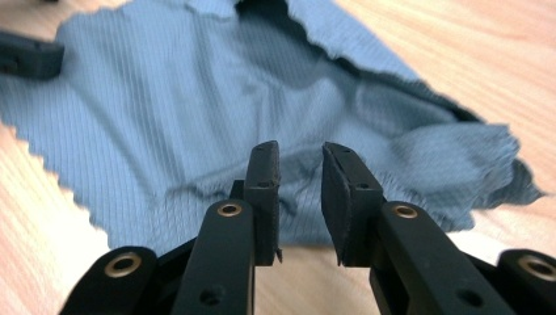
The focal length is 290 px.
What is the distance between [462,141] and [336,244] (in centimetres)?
7.5

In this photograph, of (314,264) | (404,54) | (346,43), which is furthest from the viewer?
(404,54)

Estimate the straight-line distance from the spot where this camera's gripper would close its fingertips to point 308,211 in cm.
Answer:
1.6

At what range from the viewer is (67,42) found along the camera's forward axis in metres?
0.172

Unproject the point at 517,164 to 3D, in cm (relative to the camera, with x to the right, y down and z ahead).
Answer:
(9.5, 0.3, 11.2)

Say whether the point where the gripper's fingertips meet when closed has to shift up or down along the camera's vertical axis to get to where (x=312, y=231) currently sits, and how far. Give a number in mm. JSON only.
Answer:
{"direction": "down", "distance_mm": 25}

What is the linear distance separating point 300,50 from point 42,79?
0.145 meters

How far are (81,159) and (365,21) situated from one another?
18.0 cm

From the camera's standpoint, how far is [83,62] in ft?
0.546

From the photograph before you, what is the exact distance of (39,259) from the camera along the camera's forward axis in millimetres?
125

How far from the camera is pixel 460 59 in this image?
0.546 ft

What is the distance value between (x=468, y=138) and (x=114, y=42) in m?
0.196

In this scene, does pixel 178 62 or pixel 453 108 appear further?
pixel 178 62

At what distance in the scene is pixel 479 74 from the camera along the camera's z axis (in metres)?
0.162

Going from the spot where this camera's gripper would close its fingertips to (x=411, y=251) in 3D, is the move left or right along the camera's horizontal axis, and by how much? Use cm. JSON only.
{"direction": "right", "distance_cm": 1.8}

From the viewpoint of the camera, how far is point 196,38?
0.569ft

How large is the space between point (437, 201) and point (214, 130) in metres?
0.106

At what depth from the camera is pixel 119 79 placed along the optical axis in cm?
16.2

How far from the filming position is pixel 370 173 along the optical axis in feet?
0.261

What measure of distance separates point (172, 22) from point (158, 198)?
0.373ft

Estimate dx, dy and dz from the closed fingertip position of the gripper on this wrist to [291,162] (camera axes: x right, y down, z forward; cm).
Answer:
(-0.3, -0.4, 1.3)

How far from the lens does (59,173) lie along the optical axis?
14.0 cm

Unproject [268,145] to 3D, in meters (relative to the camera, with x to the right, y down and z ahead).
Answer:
(-0.003, -0.004, 0.100)

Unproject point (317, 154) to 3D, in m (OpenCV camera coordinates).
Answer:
(0.018, -0.001, 0.129)

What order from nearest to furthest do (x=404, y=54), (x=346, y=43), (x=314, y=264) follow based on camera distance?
1. (x=314, y=264)
2. (x=346, y=43)
3. (x=404, y=54)

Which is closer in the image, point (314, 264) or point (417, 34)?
point (314, 264)

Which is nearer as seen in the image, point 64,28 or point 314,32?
point 314,32
